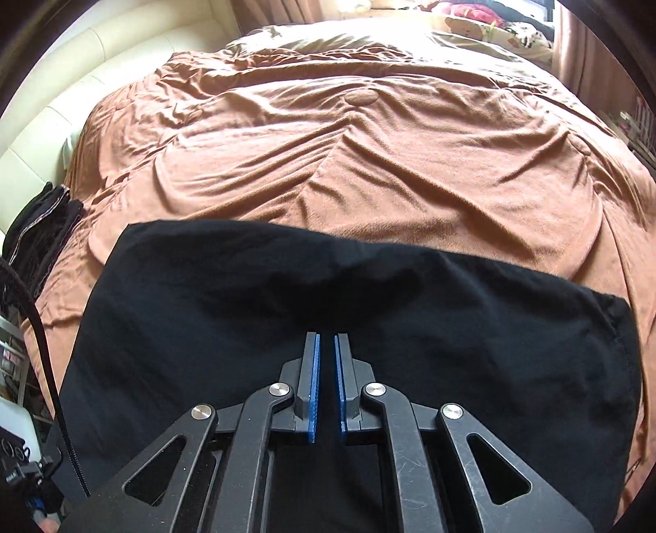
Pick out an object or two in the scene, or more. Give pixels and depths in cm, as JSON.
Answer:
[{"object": "pants", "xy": [246, 311], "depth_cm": 14.5}, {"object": "blanket", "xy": [349, 163], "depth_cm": 24.7}]

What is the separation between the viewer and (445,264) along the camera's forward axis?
142 millimetres

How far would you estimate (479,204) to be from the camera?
0.630ft

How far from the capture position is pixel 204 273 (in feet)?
0.503

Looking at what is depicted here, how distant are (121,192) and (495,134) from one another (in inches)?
24.51

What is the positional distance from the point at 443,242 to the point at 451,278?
0.053 metres

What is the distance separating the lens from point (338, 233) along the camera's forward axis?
197mm

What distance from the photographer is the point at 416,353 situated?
0.128 metres

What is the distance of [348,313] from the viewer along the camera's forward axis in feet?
0.456

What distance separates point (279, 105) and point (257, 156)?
0.462ft

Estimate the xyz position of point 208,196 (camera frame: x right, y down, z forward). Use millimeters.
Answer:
(-135, -96, 266)

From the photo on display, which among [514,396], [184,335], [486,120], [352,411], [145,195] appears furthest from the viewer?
[145,195]

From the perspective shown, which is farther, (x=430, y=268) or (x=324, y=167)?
(x=324, y=167)

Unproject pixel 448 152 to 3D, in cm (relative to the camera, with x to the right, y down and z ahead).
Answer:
(13.5, -13.8, 23.2)

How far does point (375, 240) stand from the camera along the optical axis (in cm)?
19.1

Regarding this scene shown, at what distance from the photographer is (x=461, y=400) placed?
0.367ft

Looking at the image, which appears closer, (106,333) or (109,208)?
(106,333)

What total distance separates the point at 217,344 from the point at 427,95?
400mm
